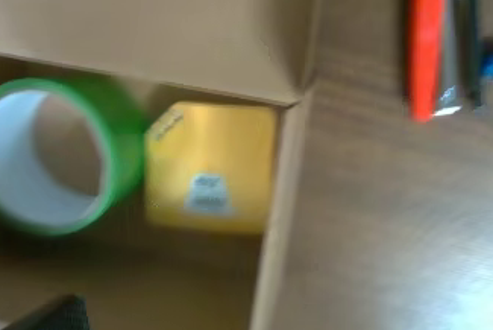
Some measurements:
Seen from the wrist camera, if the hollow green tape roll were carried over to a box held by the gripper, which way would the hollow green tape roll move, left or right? right
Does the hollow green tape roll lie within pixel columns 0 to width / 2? yes
